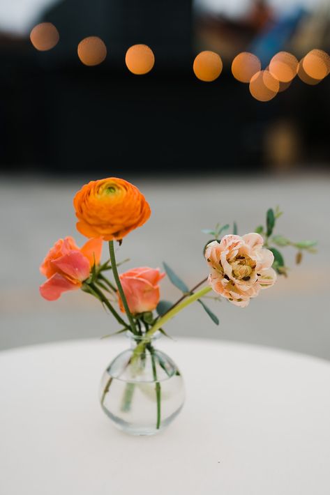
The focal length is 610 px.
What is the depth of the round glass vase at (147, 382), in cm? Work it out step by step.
Edge pixels: (149, 342), (149, 434)
Physical size: about 9.0 cm
Size in pixels = 434 - 342 = 92 px
Depth = focal length * physical size / size in pixels = 610 * 9.0 / 92 = 59.7 cm
